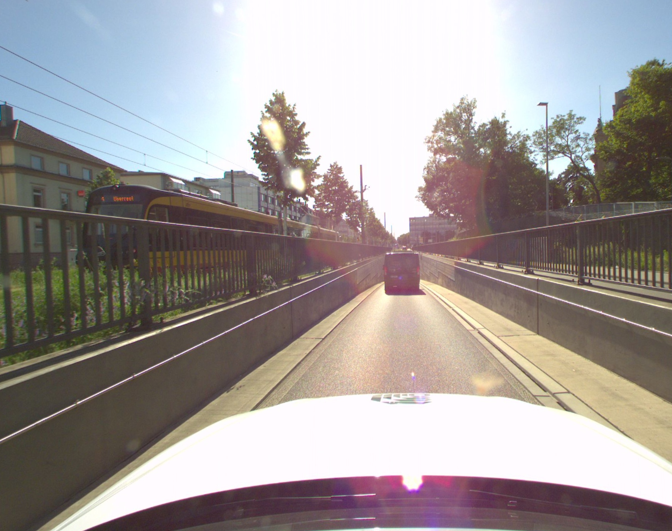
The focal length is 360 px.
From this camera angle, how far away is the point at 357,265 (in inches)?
736

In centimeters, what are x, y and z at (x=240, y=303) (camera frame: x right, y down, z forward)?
(-125, 50, 520)

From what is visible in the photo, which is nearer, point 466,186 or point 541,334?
point 541,334

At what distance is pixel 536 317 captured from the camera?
6.61m

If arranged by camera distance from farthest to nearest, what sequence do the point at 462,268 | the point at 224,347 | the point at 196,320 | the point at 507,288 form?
the point at 462,268
the point at 507,288
the point at 224,347
the point at 196,320

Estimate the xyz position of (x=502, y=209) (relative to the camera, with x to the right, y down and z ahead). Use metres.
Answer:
(21.16, -7.01, 43.00)

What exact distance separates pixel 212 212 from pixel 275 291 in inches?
439

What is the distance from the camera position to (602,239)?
463 cm

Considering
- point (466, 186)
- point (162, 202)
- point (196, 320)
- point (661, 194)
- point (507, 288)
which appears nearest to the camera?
point (196, 320)

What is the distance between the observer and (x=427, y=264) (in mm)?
35924

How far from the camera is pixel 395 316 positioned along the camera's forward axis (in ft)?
32.5

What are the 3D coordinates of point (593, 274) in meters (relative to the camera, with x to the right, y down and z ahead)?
(3.89, 0.13, 4.91)

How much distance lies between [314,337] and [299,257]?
7.41 ft

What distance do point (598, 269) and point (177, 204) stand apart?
13480mm

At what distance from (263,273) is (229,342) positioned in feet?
6.57

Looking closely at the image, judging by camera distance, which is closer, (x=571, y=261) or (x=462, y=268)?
(x=571, y=261)

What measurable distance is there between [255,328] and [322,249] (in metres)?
6.08

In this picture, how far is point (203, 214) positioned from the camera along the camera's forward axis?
1589cm

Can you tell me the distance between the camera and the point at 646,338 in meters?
3.49

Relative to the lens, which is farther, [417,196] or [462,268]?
[417,196]

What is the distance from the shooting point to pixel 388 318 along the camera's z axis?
9.66m

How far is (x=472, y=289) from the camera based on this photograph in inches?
508

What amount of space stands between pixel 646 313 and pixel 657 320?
0.61 ft
